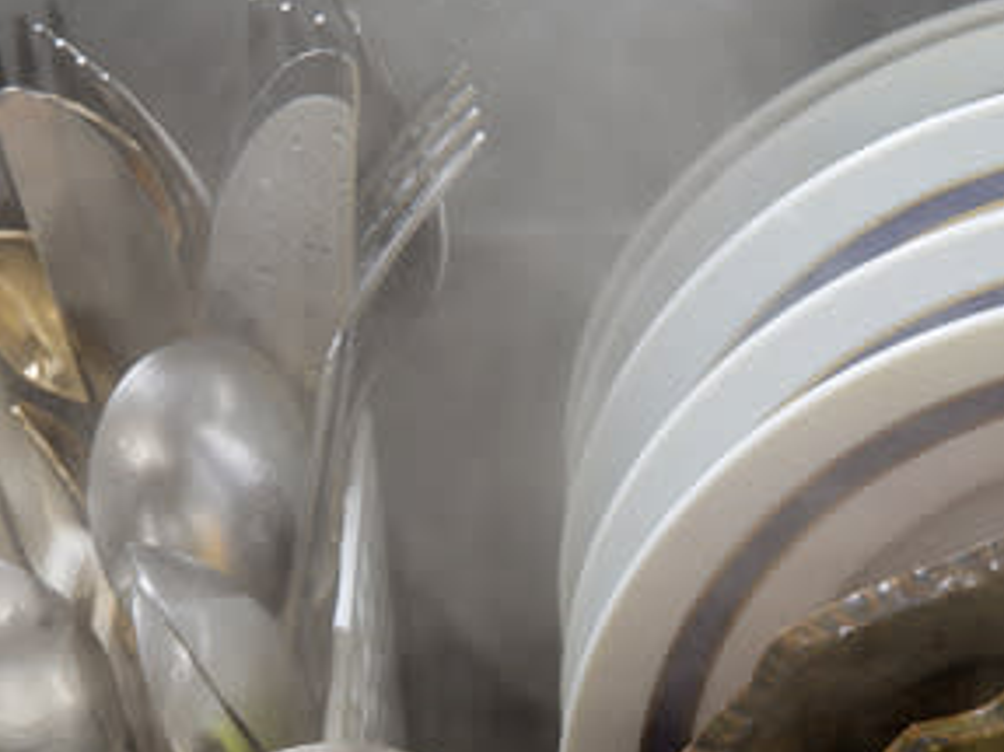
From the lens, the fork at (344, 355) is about 20 in away.
